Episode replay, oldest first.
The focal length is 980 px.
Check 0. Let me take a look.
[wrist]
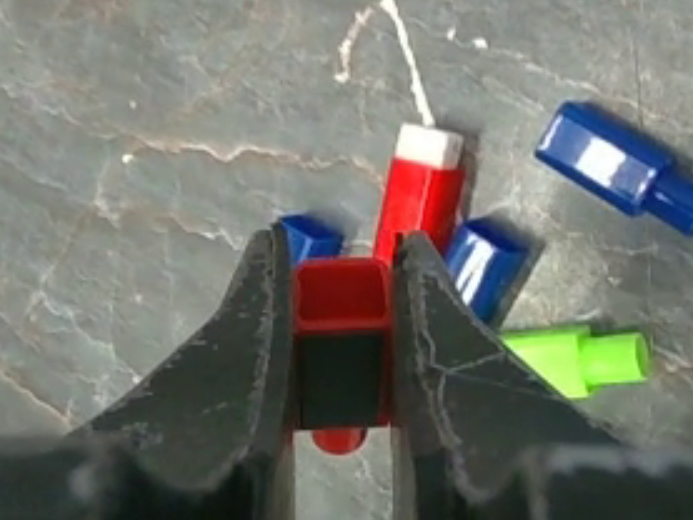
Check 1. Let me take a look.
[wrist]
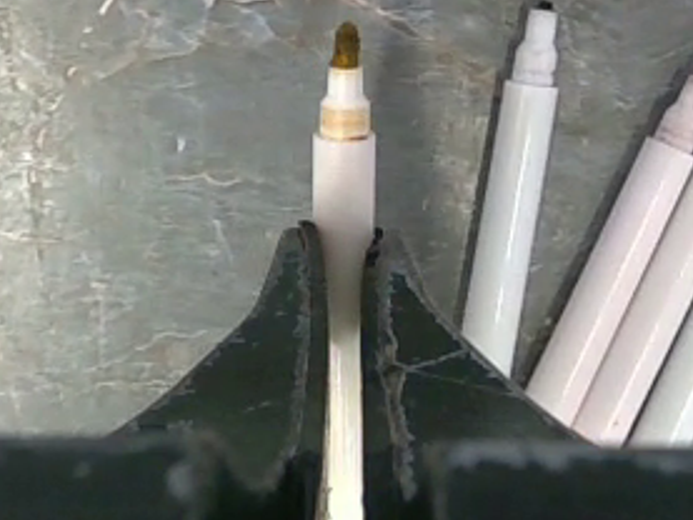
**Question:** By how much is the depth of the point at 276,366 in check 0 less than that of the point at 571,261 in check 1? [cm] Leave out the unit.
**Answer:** 7.9

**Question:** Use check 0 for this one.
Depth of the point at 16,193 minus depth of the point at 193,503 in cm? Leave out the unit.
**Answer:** 23.6

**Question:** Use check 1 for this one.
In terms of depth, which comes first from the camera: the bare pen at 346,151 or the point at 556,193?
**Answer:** bare pen at 346,151

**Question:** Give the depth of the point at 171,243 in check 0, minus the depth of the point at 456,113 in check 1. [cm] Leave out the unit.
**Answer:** 8.6

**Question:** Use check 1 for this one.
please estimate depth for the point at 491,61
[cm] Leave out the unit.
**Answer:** 16.3

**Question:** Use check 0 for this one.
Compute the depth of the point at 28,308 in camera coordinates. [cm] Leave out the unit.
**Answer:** 28.2

